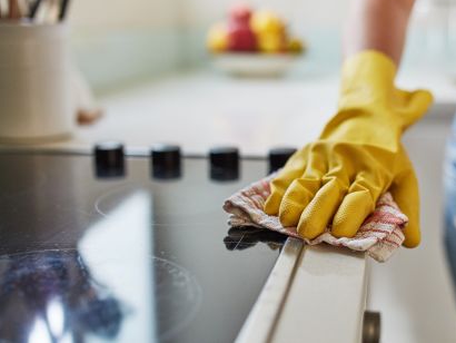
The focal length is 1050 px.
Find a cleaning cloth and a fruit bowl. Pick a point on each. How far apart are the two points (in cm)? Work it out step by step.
Cleaning cloth: at (364, 241), depth ~ 97.4 cm
Fruit bowl: at (253, 43), depth ~ 228.6 cm
Gap across the image ~ 37.7 cm
Depth gap = 228.6 - 97.4 = 131.2 cm
Straight-line distance = sqrt(gap across the image**2 + depth gap**2) = sqrt(37.7**2 + 131.2**2) = 136.5 cm
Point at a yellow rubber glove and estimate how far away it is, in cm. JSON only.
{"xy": [354, 156], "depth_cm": 111.2}
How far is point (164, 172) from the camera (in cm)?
124.8
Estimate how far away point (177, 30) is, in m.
2.519
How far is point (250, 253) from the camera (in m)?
0.988
